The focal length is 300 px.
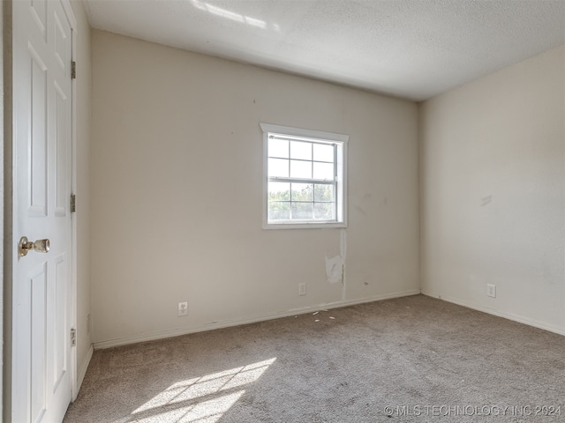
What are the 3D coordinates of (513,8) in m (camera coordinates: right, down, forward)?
(1.68, -1.48, 2.21)

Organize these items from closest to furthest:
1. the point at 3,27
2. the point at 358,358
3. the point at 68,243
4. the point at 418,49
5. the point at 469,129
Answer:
the point at 3,27 → the point at 68,243 → the point at 358,358 → the point at 418,49 → the point at 469,129

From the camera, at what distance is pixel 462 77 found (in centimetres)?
337

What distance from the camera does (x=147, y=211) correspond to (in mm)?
2588

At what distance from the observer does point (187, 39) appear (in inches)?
101

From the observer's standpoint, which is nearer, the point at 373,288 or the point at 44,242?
the point at 44,242

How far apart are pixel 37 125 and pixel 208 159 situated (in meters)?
1.65

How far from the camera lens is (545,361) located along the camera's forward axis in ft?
7.25

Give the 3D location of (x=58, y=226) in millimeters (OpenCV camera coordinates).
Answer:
(-1111, 72, 1508)

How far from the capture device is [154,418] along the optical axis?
5.32 ft

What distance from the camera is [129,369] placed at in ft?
6.88

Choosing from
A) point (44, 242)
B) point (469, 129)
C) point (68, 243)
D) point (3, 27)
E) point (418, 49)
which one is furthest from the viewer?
point (469, 129)

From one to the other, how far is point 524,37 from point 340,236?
8.02 feet

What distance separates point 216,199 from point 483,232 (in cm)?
290

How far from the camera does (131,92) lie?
2.54 meters

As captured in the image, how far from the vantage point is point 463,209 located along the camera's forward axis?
357 centimetres

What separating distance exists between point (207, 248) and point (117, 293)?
0.80m

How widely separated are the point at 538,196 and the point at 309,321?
8.21 feet

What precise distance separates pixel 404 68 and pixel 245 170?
1949 mm

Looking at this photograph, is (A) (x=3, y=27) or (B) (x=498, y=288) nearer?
(A) (x=3, y=27)

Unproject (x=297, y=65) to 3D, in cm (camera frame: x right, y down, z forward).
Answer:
(16, -147, 306)

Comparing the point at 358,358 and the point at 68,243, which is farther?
the point at 358,358

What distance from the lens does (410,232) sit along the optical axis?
403cm
